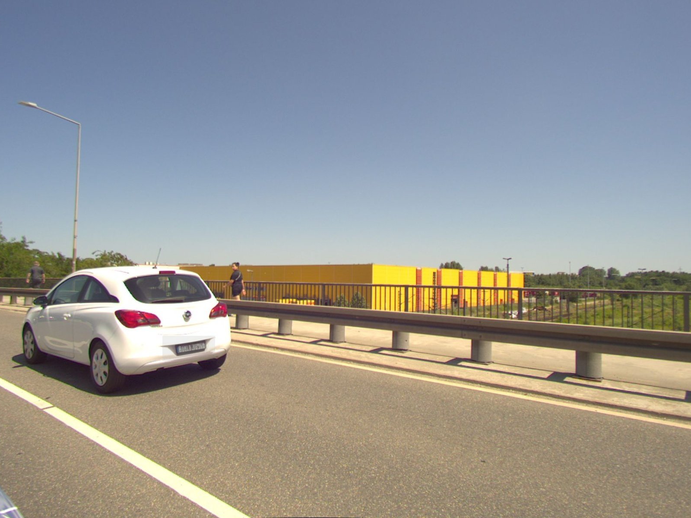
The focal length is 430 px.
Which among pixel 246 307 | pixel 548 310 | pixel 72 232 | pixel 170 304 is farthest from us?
pixel 72 232

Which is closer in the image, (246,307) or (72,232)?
(246,307)

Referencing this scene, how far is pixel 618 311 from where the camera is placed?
7697 millimetres

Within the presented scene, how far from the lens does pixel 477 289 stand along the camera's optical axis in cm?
914

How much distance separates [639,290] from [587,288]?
74 cm

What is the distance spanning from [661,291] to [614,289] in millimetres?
626

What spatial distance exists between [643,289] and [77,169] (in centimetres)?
2248

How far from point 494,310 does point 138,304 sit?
22.5 feet

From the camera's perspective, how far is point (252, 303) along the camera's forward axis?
17.2ft

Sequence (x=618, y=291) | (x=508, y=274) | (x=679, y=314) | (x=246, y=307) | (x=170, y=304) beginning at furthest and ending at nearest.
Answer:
1. (x=508, y=274)
2. (x=618, y=291)
3. (x=679, y=314)
4. (x=246, y=307)
5. (x=170, y=304)

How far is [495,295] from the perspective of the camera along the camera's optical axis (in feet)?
29.5

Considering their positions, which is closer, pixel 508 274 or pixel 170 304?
pixel 170 304

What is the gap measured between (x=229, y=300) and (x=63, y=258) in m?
58.5

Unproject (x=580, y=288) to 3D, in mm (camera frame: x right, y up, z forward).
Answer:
(4158, -510, 8005)

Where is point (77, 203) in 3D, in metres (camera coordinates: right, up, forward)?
(-13.07, 2.64, 20.08)

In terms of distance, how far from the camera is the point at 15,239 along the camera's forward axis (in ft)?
145

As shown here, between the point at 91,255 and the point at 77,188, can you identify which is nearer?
the point at 77,188

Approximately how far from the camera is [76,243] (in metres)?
20.1

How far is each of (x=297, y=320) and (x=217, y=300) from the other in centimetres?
335

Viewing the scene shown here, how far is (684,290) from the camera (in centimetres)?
713

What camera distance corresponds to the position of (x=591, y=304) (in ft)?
26.0

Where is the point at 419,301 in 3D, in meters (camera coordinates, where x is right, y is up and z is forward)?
(1.65, -0.92, 9.87)

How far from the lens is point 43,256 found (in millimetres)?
58748
